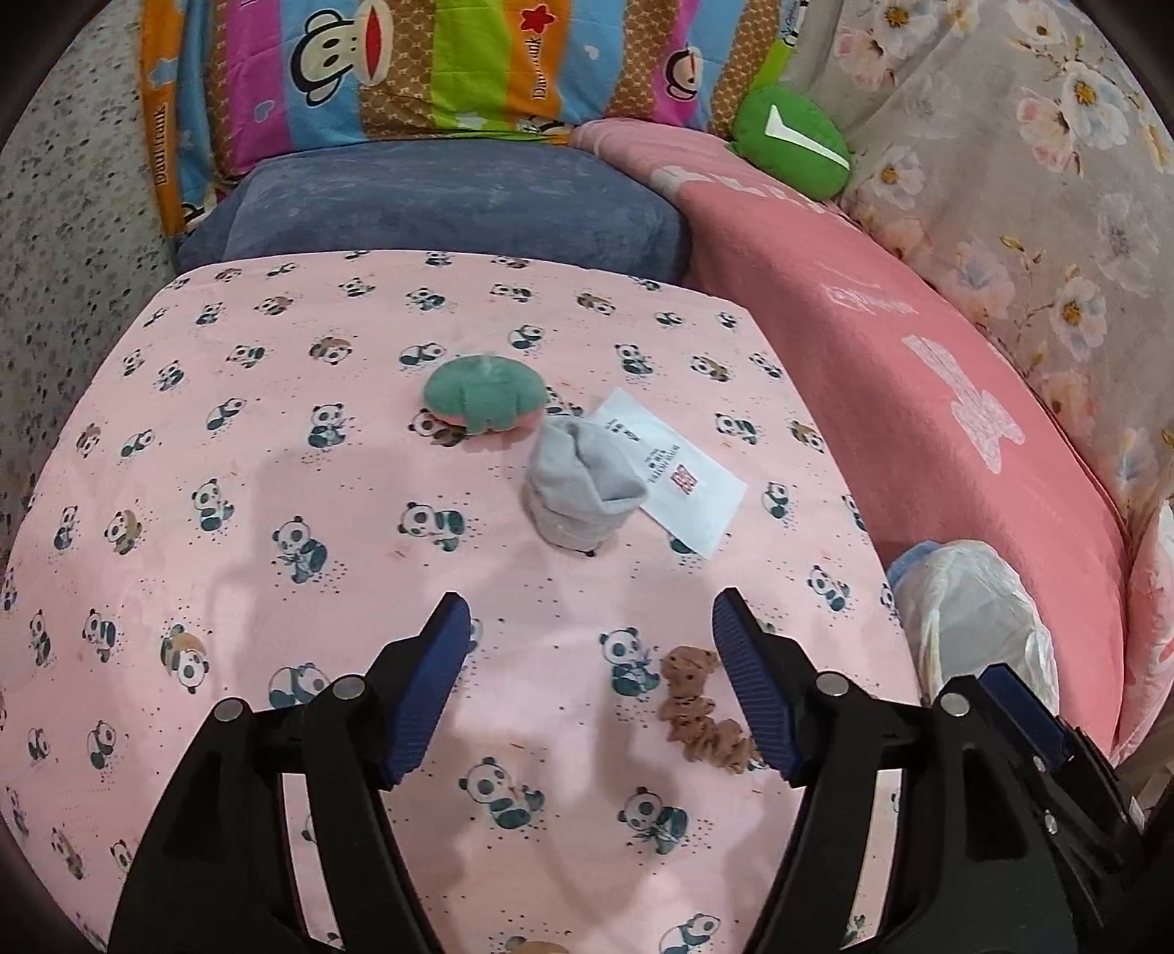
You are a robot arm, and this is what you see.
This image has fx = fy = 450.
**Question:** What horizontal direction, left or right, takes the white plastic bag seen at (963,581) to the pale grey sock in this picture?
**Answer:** left

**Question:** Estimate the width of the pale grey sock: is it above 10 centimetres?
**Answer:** no

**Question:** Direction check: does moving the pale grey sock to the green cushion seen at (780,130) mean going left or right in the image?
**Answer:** right

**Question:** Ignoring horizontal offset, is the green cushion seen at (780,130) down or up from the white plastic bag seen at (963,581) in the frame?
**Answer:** up

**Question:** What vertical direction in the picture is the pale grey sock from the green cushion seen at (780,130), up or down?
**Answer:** down

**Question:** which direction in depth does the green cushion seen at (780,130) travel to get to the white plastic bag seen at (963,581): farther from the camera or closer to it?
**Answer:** closer

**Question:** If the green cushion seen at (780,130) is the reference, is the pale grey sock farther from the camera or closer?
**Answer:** closer

